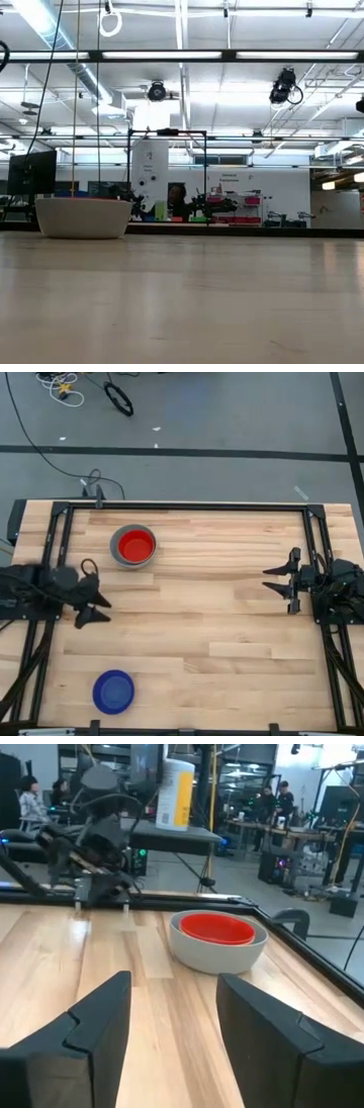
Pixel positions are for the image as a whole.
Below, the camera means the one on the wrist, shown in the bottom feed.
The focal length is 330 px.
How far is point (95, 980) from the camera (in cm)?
45.8
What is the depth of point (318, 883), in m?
4.596
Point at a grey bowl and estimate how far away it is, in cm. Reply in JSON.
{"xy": [220, 953], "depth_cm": 48.0}
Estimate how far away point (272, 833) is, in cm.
479.4
